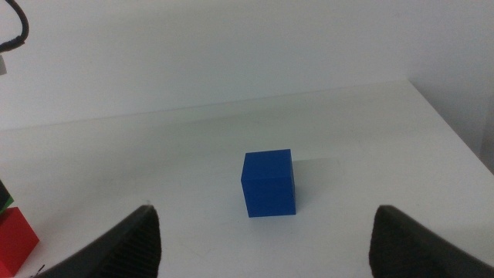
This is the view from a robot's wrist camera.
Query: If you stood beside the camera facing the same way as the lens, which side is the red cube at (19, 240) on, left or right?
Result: left
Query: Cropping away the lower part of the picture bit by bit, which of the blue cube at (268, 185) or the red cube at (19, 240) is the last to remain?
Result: the blue cube
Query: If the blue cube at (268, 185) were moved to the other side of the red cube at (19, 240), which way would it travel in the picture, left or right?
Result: left
